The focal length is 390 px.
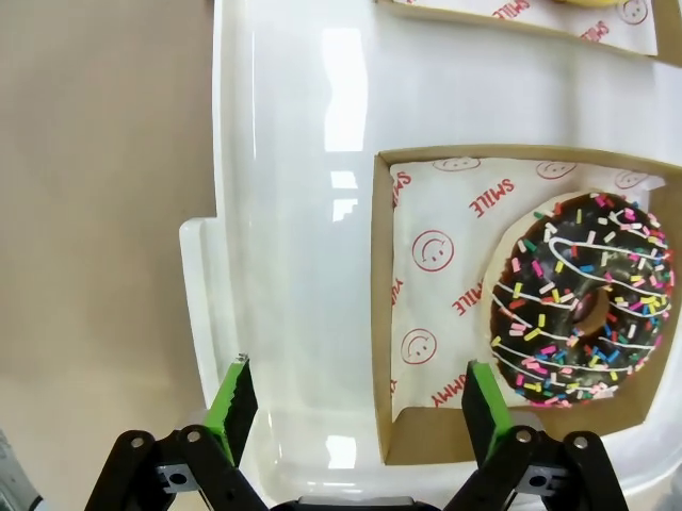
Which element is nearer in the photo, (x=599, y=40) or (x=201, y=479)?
(x=201, y=479)

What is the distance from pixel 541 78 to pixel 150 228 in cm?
19.2

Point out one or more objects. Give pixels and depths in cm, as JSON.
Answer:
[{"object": "sprinkled donut", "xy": [581, 297], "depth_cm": 12.4}]

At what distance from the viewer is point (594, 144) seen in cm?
14.3

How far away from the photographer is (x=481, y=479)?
0.081 meters

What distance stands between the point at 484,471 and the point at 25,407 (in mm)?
321

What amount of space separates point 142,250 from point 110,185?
0.123 ft

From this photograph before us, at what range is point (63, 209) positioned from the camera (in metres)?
0.172

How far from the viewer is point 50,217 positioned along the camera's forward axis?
0.174m

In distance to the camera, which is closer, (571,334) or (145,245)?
(571,334)

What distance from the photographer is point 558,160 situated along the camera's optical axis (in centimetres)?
14.2

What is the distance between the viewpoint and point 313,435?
18.7cm

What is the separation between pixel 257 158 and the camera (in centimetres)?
15.1

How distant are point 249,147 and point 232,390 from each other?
0.094m

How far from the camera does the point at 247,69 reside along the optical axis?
0.462 feet

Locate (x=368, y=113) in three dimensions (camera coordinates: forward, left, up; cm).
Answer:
(14.7, -1.0, 6.0)

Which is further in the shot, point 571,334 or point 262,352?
point 262,352

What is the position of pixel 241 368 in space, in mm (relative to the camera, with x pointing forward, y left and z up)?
(142, 39, -40)
